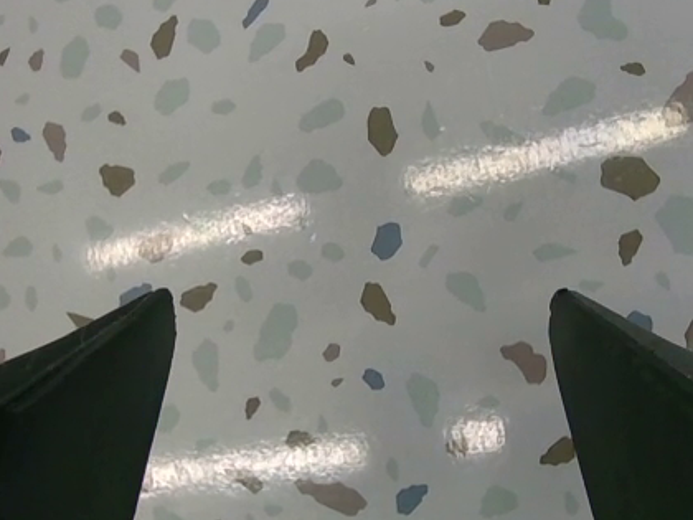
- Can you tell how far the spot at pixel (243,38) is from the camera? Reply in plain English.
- The estimated depth of the spot at pixel (243,38) from the camera is 28.5 cm.
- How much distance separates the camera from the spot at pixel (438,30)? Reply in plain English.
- The range from the camera to the spot at pixel (438,30) is 26.0 cm.
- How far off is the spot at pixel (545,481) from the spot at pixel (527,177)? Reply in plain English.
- Straight-line distance, the spot at pixel (527,177) to the spot at pixel (545,481): 11.7 cm.
